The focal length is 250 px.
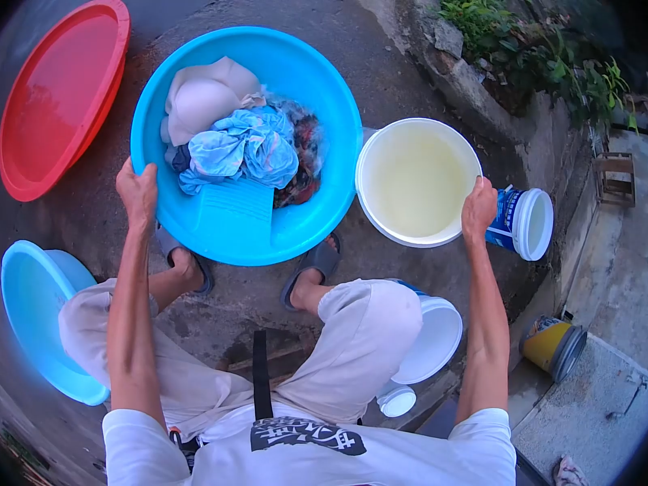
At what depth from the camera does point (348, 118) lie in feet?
1.76

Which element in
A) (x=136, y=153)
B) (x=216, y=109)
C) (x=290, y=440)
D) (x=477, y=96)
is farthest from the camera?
(x=477, y=96)

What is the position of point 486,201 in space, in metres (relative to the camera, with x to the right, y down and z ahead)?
(0.301, -0.077, 0.384)

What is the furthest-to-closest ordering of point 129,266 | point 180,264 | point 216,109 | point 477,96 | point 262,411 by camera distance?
point 477,96
point 180,264
point 216,109
point 262,411
point 129,266

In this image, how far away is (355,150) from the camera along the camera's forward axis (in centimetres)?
54.5

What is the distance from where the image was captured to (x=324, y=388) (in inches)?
14.59

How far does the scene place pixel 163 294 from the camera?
438 millimetres

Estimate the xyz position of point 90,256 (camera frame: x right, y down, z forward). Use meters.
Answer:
(-0.708, 0.041, 0.506)

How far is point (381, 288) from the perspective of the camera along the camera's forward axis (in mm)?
332

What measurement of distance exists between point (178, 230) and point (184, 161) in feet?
0.47

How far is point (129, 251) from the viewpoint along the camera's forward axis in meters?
0.27

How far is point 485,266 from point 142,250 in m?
0.53

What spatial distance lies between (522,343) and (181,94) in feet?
6.11

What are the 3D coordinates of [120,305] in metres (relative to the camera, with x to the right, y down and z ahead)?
(-0.261, 0.080, 0.233)

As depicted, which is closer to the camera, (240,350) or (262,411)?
(262,411)

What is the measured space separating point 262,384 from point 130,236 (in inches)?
13.77

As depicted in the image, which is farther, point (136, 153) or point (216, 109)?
point (216, 109)

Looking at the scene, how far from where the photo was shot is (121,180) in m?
0.27

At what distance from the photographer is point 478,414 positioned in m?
0.20

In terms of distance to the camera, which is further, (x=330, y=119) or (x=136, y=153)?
(x=330, y=119)

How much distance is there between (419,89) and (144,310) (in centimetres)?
92.7

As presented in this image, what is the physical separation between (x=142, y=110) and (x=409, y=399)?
3.724 ft

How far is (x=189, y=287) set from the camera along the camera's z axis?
553 mm
